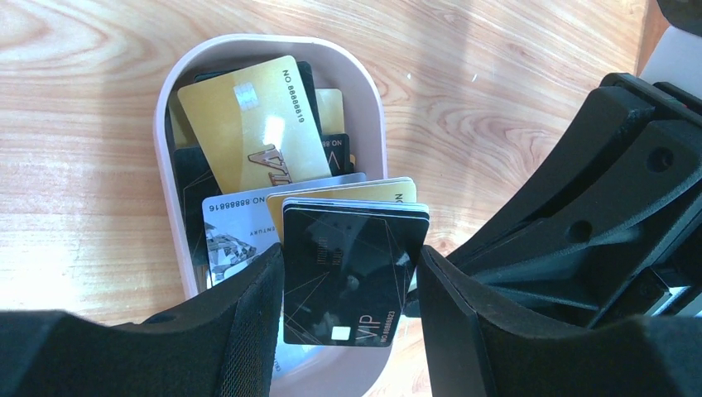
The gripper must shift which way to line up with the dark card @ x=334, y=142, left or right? Left
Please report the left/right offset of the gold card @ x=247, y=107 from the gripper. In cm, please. 4.9 cm left
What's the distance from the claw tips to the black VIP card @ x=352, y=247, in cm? 1.0 cm
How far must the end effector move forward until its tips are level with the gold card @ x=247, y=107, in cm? 5.0 cm
